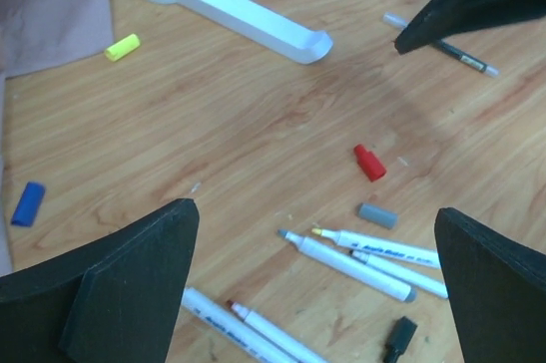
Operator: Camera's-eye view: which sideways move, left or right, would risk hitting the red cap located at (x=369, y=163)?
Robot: Right
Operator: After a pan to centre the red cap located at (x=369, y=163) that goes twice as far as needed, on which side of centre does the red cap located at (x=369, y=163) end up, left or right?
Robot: Left
